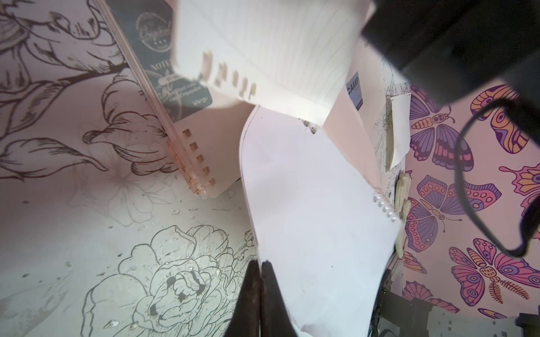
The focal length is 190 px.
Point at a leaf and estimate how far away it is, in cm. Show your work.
Location: (36, 157)
Edge pixels: (50, 139), (53, 173)
Size in pixels = √((53 - 50)² + (173 - 139)²) = 34 px
True size ≈ 1.6 cm
Distance from the camera = focal length × true size / size in pixels = 190 × 1.6 / 34 = 8.9 cm
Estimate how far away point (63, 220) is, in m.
0.099
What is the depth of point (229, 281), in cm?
17.4
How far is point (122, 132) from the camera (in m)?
0.113
